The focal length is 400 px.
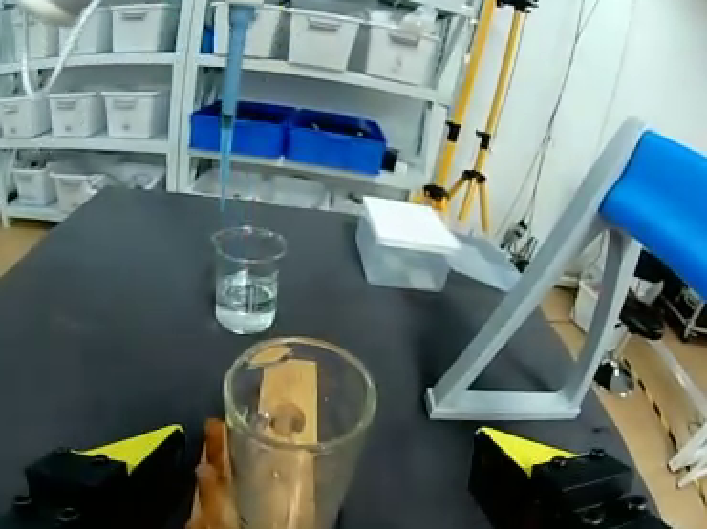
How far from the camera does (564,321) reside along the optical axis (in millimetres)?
2100

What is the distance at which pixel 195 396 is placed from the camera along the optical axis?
28.5cm

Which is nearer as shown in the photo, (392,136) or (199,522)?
(199,522)

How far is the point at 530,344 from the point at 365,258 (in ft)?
0.759

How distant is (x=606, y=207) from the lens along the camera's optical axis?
0.223 meters

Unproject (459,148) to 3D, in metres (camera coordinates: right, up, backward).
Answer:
(0.627, 0.691, -2.260)

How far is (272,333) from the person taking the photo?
372mm

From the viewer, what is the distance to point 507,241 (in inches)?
100.78

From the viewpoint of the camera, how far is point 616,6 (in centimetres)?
182.0

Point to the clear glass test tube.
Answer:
(297, 421)

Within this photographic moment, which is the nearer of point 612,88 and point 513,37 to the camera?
point 513,37

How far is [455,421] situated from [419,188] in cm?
161.2

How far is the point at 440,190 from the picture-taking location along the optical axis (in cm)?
168.5

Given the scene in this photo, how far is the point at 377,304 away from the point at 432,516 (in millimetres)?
253

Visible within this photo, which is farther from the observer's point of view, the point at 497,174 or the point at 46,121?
the point at 497,174

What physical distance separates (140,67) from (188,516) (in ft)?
7.552

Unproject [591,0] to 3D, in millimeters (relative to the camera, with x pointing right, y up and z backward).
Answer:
(1514, 1688, -1808)

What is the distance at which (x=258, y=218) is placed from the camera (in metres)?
0.588
